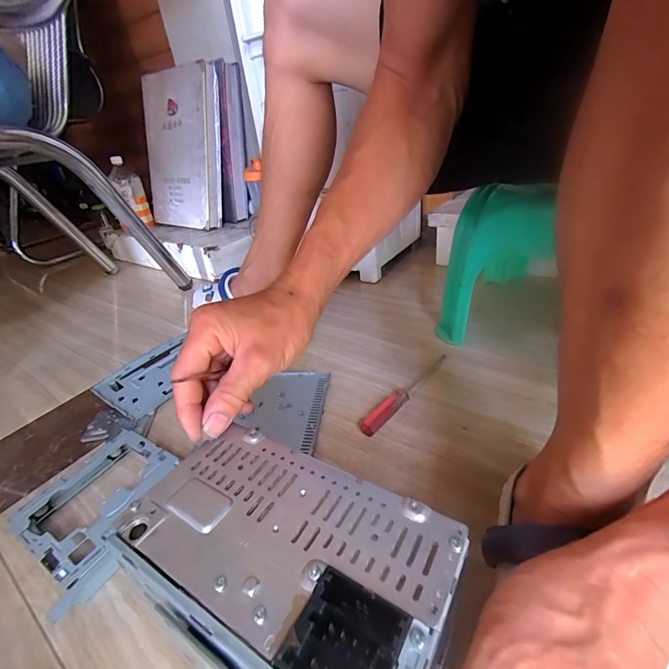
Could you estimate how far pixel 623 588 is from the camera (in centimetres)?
15.4

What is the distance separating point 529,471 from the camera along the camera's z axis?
0.791 feet

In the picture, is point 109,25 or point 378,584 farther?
point 109,25

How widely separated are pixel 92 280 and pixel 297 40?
3.385 feet

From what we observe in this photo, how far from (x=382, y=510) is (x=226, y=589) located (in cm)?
8.5

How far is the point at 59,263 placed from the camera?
1201 millimetres

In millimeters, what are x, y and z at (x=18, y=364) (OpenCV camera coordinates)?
(-613, 58, 710)

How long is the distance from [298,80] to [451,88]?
25.7 cm

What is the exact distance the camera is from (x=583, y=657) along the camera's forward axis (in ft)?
0.450

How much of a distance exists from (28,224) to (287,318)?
1.977m

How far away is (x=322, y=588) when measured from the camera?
165mm

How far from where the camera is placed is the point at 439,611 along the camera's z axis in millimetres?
157

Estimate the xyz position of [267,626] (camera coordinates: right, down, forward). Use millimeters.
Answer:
(-29, 126, 157)

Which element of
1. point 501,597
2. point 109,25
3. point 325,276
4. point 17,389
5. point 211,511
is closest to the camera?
point 501,597

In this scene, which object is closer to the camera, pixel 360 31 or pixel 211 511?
pixel 211 511

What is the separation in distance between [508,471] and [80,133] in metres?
1.513

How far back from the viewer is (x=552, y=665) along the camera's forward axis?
0.446 ft

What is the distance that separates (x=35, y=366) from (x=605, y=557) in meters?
0.867

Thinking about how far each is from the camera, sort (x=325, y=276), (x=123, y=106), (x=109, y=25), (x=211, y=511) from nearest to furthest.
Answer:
(x=211, y=511)
(x=325, y=276)
(x=109, y=25)
(x=123, y=106)

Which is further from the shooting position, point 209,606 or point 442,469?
point 442,469

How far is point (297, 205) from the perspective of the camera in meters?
0.576

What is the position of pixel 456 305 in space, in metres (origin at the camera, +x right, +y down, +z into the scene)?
(0.186, -0.044, 0.558)

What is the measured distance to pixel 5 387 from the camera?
64.2cm
